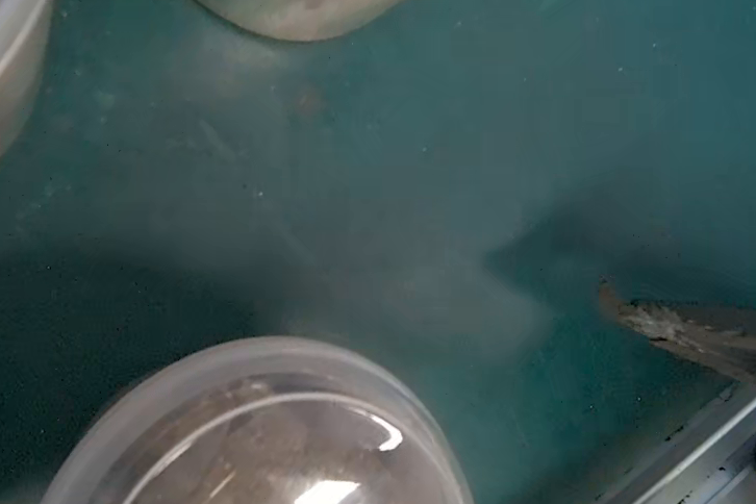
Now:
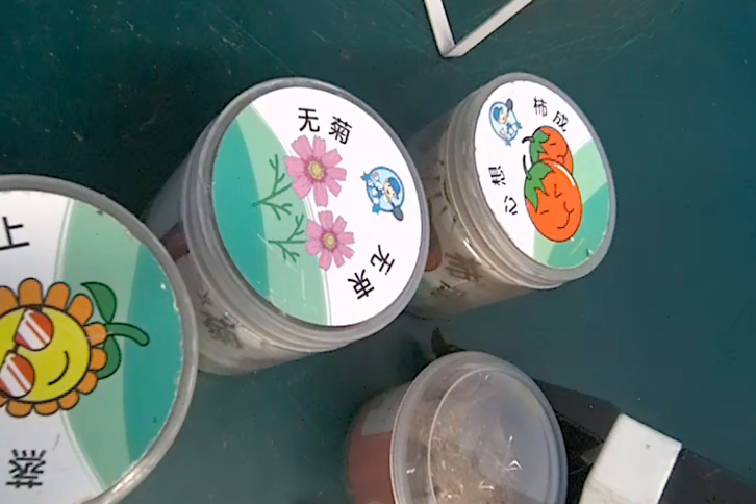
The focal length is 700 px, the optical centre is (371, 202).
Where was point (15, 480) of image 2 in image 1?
out of view
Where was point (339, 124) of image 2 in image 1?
out of view
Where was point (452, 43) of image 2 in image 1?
out of view
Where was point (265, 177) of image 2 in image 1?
out of view
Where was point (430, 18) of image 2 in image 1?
out of view
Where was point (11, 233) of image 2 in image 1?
out of view
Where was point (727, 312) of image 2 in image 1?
out of view
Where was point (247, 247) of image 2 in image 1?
out of view
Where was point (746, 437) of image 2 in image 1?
out of view
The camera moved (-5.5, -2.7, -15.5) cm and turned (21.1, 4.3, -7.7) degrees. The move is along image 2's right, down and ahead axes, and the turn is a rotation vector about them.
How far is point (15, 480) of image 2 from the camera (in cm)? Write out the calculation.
Same point in image 1: out of view, so can't triangulate
Depth ≈ 15.9 cm
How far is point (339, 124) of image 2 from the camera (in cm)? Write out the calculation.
Same point in image 1: out of view, so can't triangulate
Depth ≈ 23.2 cm
